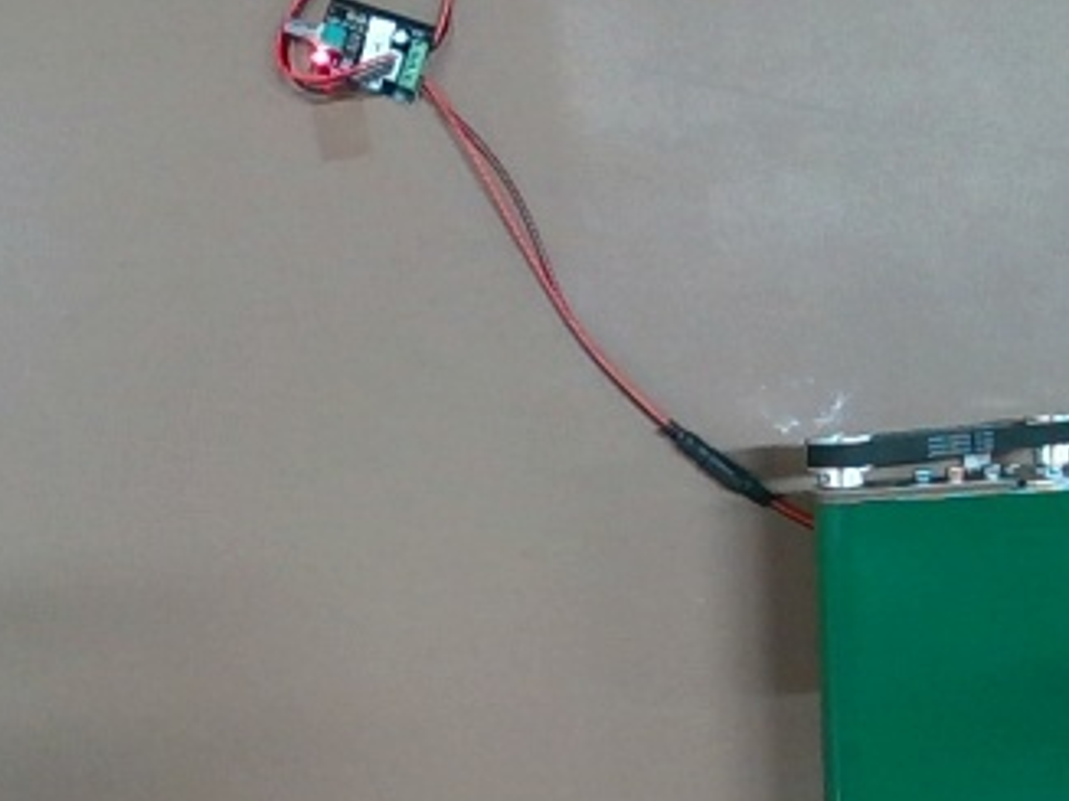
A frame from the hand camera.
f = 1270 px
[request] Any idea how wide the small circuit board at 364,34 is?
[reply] 0.048m
